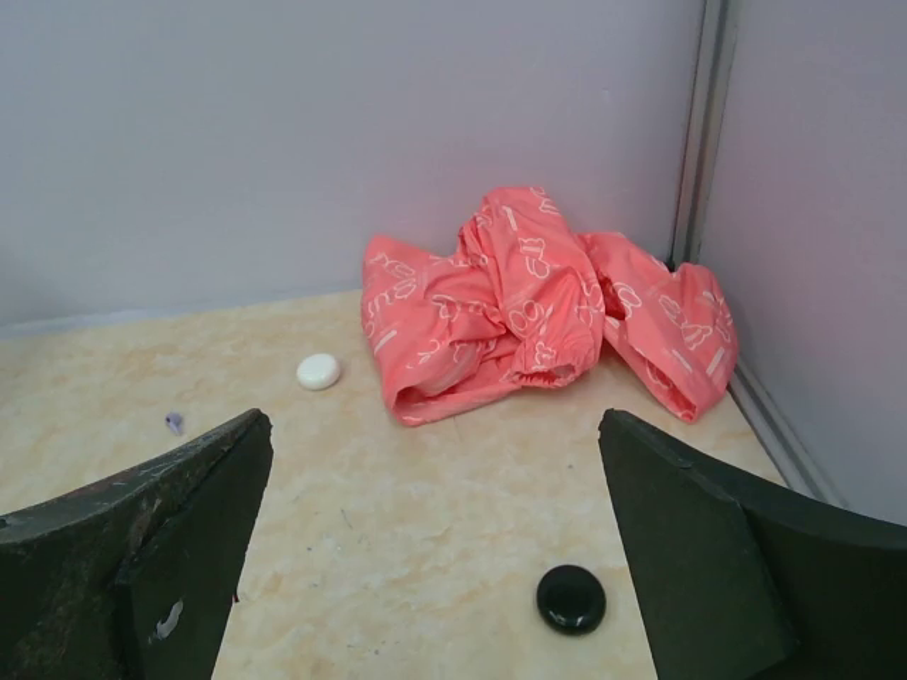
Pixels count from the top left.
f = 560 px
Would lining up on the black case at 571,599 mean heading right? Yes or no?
Yes.

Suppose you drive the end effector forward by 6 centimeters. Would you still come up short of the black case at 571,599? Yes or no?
No.

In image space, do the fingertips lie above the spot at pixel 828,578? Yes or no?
Yes.

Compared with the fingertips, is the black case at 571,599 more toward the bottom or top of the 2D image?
Bottom.

